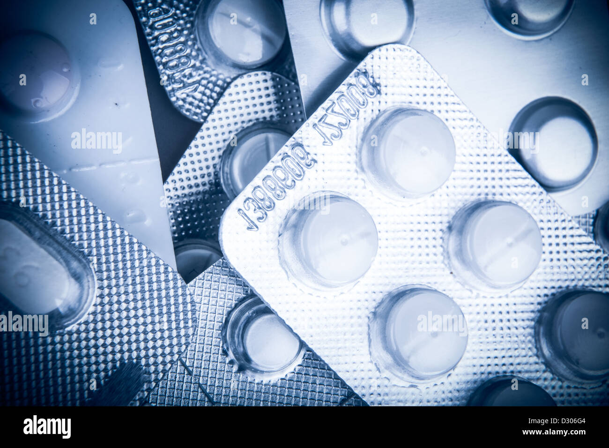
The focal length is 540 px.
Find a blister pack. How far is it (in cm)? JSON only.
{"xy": [246, 354], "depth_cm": 5.8}
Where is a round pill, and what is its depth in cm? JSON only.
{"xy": [418, 334], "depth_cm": 5.3}
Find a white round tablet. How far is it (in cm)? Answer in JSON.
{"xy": [408, 153], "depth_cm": 5.4}
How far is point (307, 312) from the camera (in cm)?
5.5
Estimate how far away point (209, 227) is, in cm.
6.5
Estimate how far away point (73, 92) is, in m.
0.061
